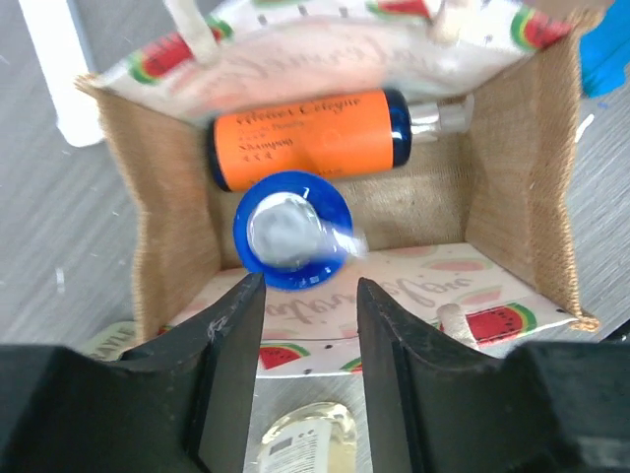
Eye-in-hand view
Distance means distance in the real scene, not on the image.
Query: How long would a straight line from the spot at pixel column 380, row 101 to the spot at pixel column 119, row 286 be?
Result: 27cm
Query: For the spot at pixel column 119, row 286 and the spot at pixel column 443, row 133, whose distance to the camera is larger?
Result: The spot at pixel column 119, row 286
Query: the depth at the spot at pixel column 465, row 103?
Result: 26cm
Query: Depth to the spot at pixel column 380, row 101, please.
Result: 25cm
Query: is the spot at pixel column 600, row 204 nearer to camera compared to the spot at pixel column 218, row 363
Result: No
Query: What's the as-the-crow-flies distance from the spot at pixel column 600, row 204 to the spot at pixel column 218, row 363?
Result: 34cm
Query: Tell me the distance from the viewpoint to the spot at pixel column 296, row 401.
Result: 35cm
